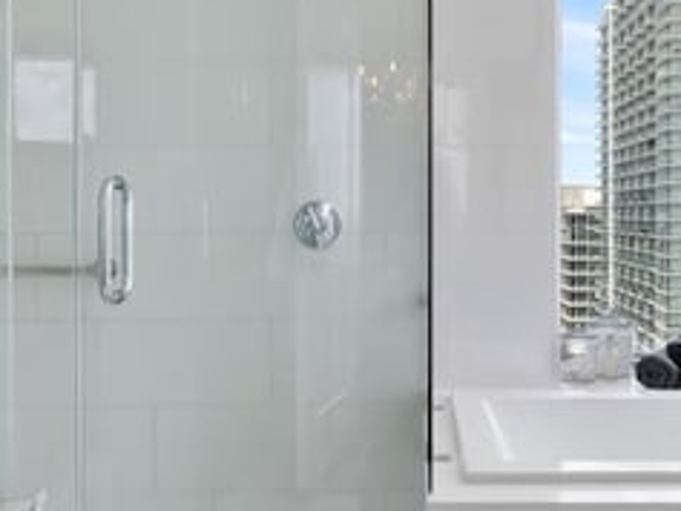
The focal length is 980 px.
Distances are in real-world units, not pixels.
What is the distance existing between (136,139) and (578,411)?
151 centimetres

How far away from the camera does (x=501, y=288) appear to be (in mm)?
3101

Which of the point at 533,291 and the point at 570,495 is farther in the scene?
the point at 533,291

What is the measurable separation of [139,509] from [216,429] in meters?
0.26

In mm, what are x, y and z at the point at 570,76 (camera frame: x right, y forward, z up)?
(791, 3274, 616)

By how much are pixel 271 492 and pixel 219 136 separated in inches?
34.4

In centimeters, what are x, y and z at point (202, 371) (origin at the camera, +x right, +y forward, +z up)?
(-33, 247, -28)

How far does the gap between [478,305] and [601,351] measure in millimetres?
427

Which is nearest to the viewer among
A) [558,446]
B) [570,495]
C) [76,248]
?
[570,495]

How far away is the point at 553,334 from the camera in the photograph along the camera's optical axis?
310 centimetres

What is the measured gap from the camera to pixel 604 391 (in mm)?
3000

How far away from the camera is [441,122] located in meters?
3.10

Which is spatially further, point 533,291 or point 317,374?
point 533,291

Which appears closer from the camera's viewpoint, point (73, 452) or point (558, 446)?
point (73, 452)

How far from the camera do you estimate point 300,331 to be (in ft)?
7.95

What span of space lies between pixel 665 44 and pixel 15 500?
243 cm

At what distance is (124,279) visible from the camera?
94.7 inches

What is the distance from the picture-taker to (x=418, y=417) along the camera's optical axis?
232 cm

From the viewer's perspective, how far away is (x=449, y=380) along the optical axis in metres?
3.13

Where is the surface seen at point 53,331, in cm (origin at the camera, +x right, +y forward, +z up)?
(-66, 236, -17)

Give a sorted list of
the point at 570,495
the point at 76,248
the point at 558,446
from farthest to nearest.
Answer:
the point at 558,446 > the point at 76,248 > the point at 570,495

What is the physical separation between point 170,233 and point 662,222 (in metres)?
1.75

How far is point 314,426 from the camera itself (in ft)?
7.96
